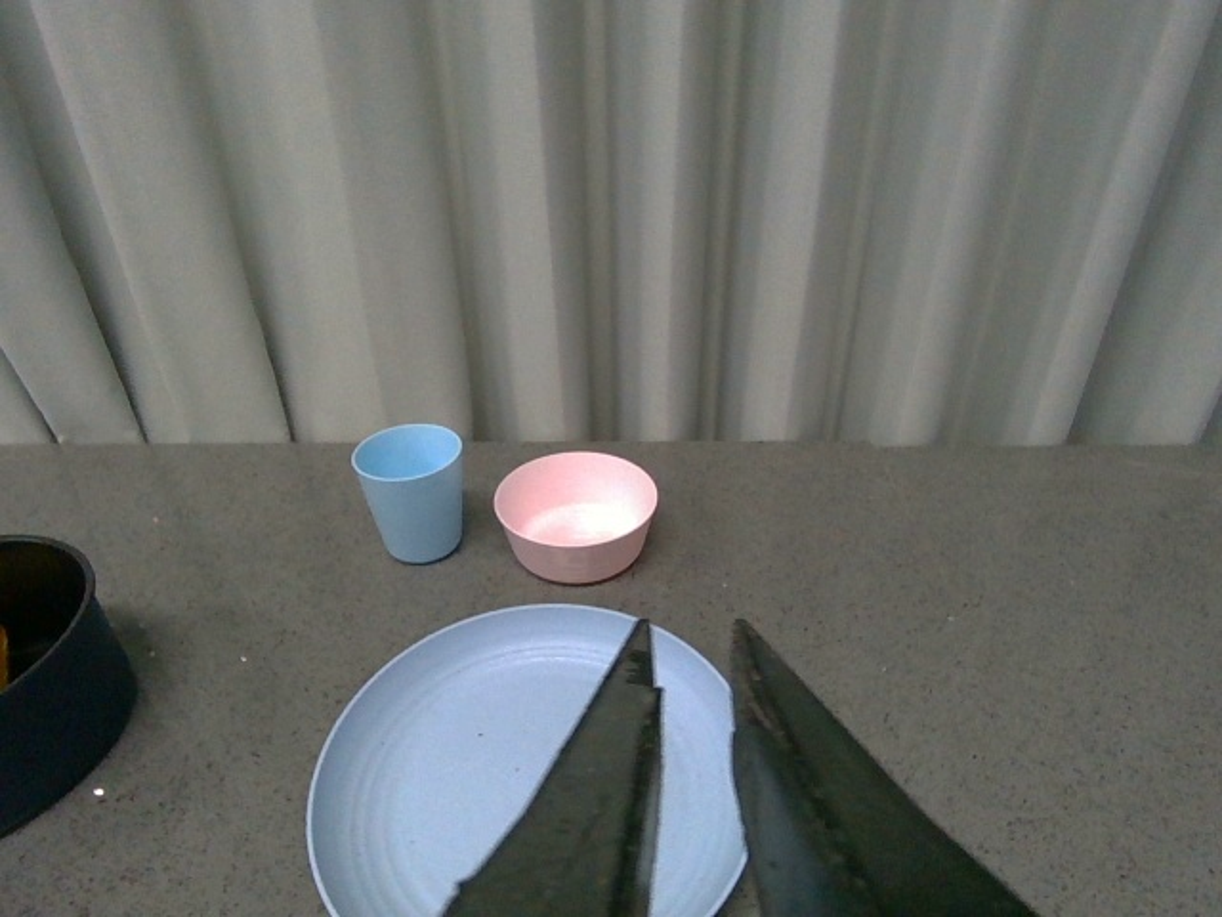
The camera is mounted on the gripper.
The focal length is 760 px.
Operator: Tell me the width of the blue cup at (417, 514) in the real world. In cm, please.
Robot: Maybe 6.6 cm.
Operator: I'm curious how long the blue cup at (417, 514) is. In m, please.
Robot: Approximately 0.103 m.
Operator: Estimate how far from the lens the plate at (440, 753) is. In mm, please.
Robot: Roughly 410 mm.
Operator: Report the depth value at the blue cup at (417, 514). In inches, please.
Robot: Its depth is about 20.9 in.
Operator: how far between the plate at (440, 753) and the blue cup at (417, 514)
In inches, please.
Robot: Estimated: 7.0 in.
